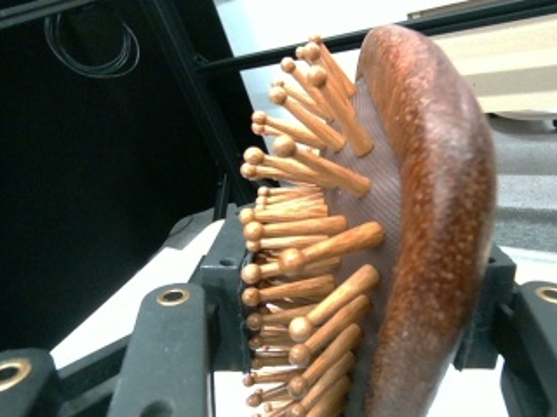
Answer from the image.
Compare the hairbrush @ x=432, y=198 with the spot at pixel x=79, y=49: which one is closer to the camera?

The hairbrush @ x=432, y=198

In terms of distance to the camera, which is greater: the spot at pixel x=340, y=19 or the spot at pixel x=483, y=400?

The spot at pixel x=340, y=19

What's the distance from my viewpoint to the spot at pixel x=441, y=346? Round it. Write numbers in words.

Six centimetres

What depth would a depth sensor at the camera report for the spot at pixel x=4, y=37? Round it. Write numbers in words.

One hundred nine centimetres

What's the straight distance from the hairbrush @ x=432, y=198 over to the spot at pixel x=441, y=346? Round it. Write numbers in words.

Two centimetres

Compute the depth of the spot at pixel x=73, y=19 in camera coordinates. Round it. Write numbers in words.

One hundred twenty centimetres

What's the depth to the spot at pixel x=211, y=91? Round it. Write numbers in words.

One hundred forty centimetres

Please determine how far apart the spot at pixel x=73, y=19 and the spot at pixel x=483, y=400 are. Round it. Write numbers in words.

One hundred forty-one centimetres

